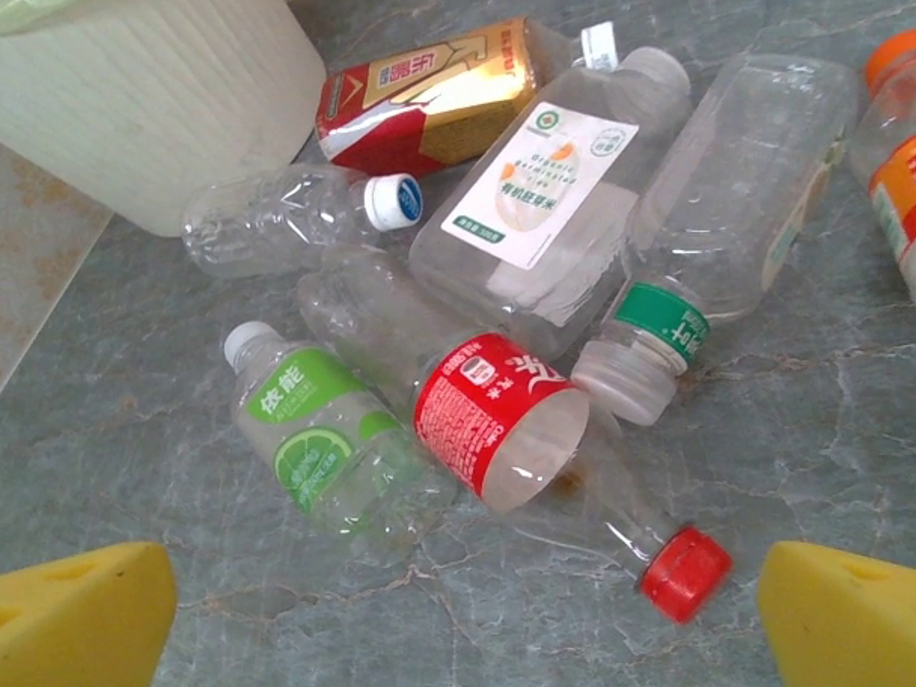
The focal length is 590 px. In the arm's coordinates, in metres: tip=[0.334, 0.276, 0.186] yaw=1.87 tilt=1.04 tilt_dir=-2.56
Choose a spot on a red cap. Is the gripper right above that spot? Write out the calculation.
Red cap: at (690, 567)
Going straight down, the gripper lands at: (653, 634)
Offset right in the picture ≈ 0.022 m
Offset up in the picture ≈ 0.016 m
Picture right, in the arm's axes = (cos(yaw), sin(yaw)) = (cos(1.87), sin(1.87)) = (-0.295, 0.956)
Picture up, in the arm's axes = (-sin(yaw), cos(yaw)) = (-0.956, -0.295)
Move = offset right × picture right + offset up × picture up = 0.022 × (-0.295, 0.956) + 0.016 × (-0.956, -0.295) = (-0.022, 0.016) m
New position = tip + move = (0.334, 0.276) + (-0.022, 0.016) = (0.312, 0.292) m
Distance to move = √((-0.022)² + 0.016²) = 0.027 m
Lined up (within 0.02 m)? 0.027 ≥ 0.02, so no
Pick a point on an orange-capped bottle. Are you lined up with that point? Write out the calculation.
Orange-capped bottle: at (895, 152)
Going straight down, the gripper lands at: (653, 634)
Offset right in the picture ≈ 0.125 m
Offset up in the picture ≈ 0.162 m
Picture right, in the arm's axes = (cos(yaw), sin(yaw)) = (cos(1.87), sin(1.87)) = (-0.295, 0.956)
Picture up, in the arm's axes = (-sin(yaw), cos(yaw)) = (-0.956, -0.295)
Move = offset right × picture right + offset up × picture up = 0.125 × (-0.295, 0.956) + 0.162 × (-0.956, -0.295) = (-0.192, 0.072) m
New position = tip + move = (0.334, 0.276) + (-0.192, 0.072) = (0.142, 0.348) m
Distance to move = √((-0.192)² + 0.072²) = 0.205 m
Lined up (within 0.02 m)? 0.205 ≥ 0.02, so no
